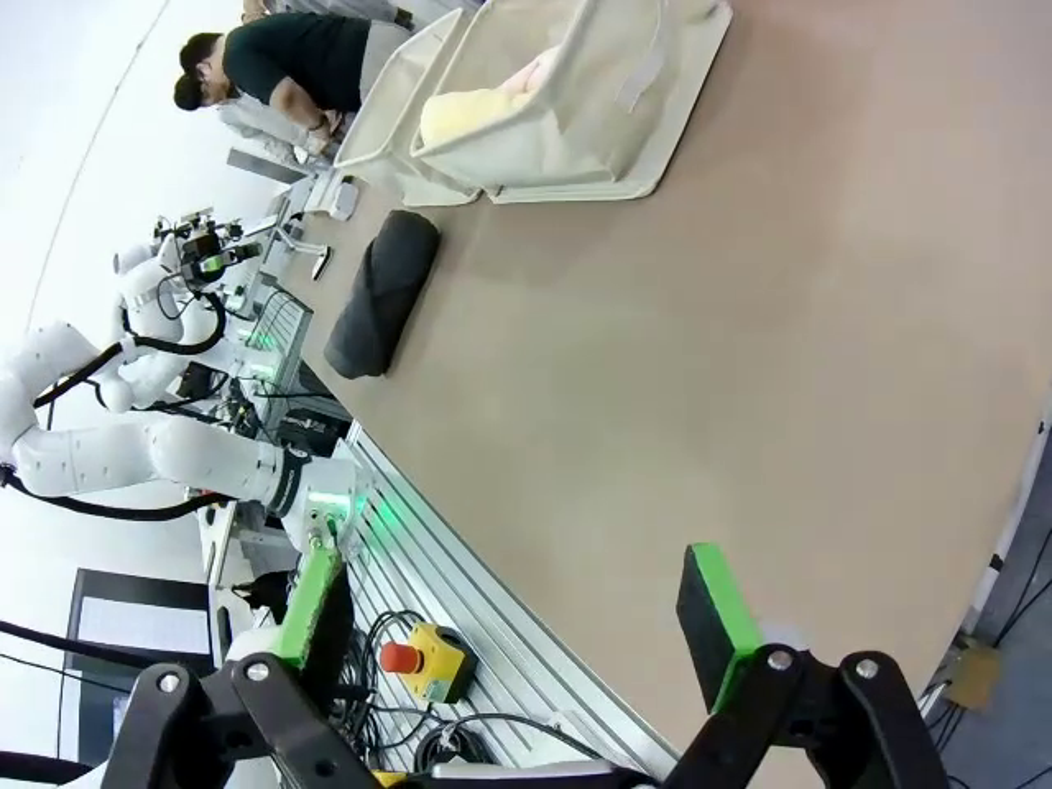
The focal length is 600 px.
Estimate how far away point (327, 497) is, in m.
1.048
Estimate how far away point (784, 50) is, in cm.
36.7
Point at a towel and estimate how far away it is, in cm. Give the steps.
Pixel: (380, 291)
Opposite edges: (347, 378), (418, 214)
Span in the image = √((418 - 347)² + (378 - 214)²) = 179 px
Actual span ≈ 22.8 cm
Depth = focal length · actual span / span in the image = 600 · 22.8 / 179 = 76.4 cm
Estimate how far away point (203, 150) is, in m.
4.070
